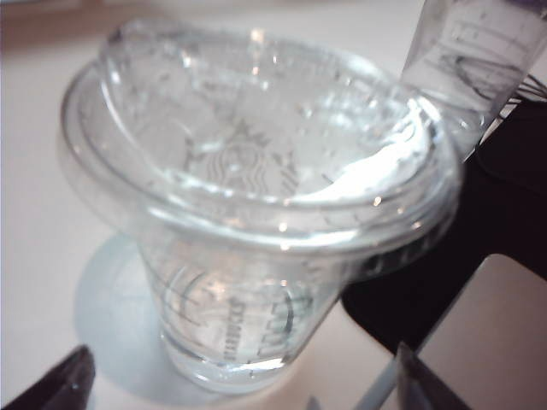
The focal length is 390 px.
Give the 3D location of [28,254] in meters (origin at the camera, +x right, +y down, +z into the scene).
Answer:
(-0.113, 0.022, 0.175)

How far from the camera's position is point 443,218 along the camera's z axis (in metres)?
0.238

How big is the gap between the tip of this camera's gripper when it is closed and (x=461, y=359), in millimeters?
97

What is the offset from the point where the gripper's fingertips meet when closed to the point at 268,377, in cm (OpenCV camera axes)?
(0.5, 2.9, 5.8)

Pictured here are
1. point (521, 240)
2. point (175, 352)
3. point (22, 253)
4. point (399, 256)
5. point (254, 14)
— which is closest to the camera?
point (175, 352)

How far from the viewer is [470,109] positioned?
0.846ft

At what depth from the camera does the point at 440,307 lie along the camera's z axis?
0.620 ft

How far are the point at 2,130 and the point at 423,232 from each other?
0.256 meters

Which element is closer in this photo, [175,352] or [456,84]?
[175,352]

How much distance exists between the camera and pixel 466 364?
0.148m

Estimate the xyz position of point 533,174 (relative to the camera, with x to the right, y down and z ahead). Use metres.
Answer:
(0.195, -0.024, 0.300)

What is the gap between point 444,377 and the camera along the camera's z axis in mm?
142

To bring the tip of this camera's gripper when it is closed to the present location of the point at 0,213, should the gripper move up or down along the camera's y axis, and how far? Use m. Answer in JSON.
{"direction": "up", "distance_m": 0.034}

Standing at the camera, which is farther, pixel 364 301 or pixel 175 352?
pixel 364 301

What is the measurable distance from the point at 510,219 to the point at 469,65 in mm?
101

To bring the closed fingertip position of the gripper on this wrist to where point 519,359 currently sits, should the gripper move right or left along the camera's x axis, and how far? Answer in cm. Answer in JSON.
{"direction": "right", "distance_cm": 10.3}

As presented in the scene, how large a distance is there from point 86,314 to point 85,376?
2.93 inches

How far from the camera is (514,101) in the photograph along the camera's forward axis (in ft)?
1.344

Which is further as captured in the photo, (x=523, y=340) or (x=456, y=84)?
(x=456, y=84)

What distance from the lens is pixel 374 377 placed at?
0.534 ft

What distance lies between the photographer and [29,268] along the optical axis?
0.170 metres

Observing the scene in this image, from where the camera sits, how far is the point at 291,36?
1.452 ft

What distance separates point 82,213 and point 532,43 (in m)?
0.267

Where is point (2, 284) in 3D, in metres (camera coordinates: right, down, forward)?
(-0.116, 0.033, 0.162)

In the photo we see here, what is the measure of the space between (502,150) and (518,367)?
8.65 inches

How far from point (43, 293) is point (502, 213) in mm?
262

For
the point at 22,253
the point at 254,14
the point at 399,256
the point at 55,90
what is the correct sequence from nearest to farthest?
the point at 22,253
the point at 399,256
the point at 55,90
the point at 254,14
